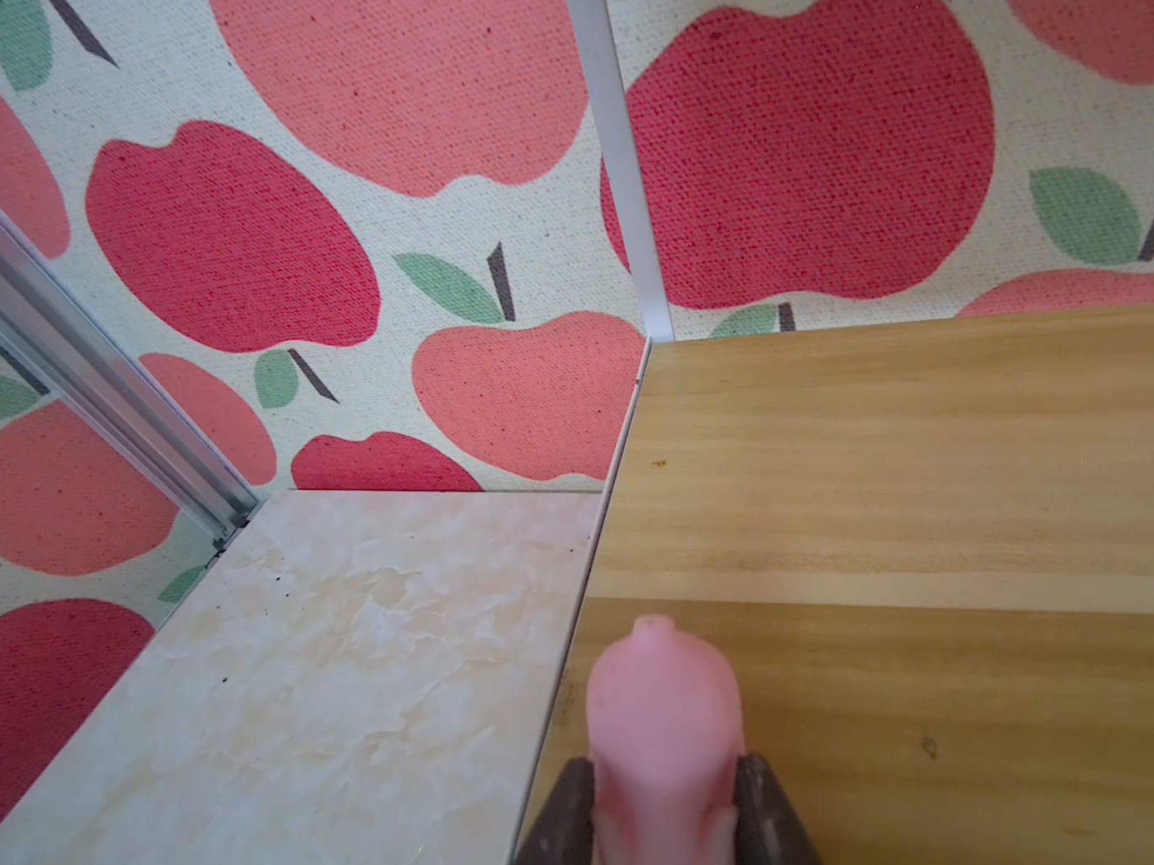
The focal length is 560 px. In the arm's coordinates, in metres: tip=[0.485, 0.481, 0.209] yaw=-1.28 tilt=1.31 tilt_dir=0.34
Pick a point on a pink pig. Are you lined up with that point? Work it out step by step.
Pink pig: at (657, 700)
Where the gripper would land, going straight down: (655, 784)
Gap right in the picture ≈ 0.004 m
Gap up in the picture ≈ 0.005 m
Picture right, in the arm's axes = (cos(yaw), sin(yaw)) = (cos(-1.28), sin(-1.28)) = (0.287, -0.958)
Picture up, in the arm's axes = (-sin(yaw), cos(yaw)) = (0.958, 0.287)
Move = gap right × picture right + gap up × picture up = 0.004 × (0.287, -0.958) + 0.005 × (0.958, 0.287) = (0.006, -0.002) m
New position = tip + move = (0.485, 0.481) + (0.006, -0.002) = (0.491, 0.479) m
Length of the move = √(0.006² + (-0.002)²) = 0.006 m
Lined up (within 0.02 m)? 0.006 < 0.02, so yes
